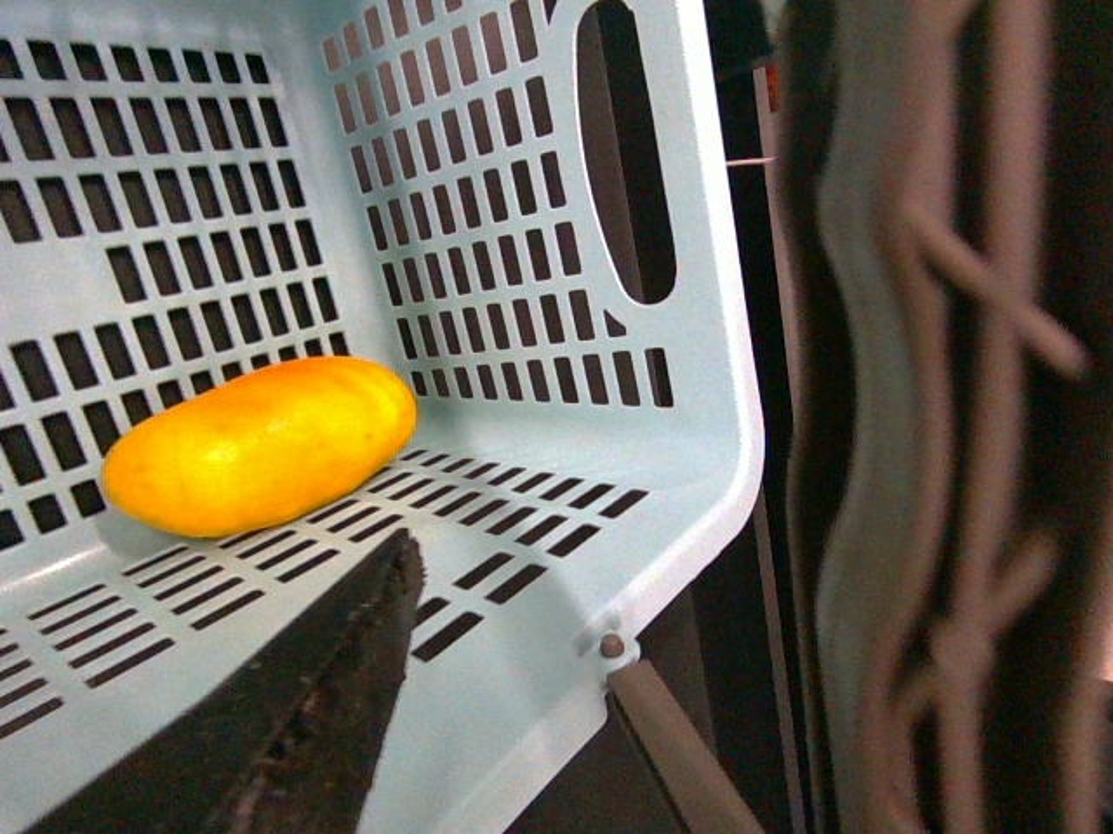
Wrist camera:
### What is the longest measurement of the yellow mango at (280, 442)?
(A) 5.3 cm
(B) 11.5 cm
(B)

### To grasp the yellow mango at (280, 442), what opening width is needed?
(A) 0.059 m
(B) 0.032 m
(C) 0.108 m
(A)

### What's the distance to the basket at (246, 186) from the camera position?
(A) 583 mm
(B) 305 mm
(B)

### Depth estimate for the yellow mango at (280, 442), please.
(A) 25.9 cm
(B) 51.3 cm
(A)

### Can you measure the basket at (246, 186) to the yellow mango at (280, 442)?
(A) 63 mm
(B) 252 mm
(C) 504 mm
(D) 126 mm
(D)

